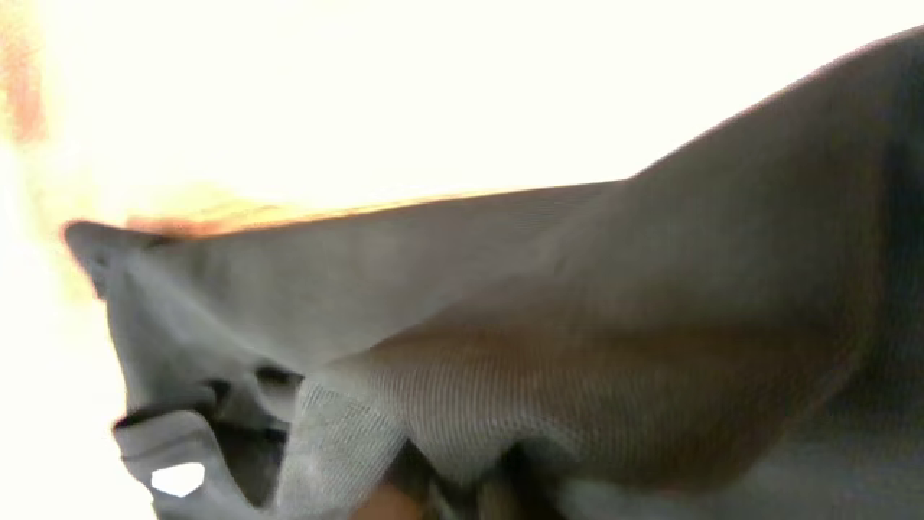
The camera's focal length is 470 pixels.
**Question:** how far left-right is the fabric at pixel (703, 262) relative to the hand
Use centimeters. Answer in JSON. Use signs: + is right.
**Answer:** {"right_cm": 5.4}

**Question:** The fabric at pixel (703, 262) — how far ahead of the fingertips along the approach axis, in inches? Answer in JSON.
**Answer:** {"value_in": 0.9}

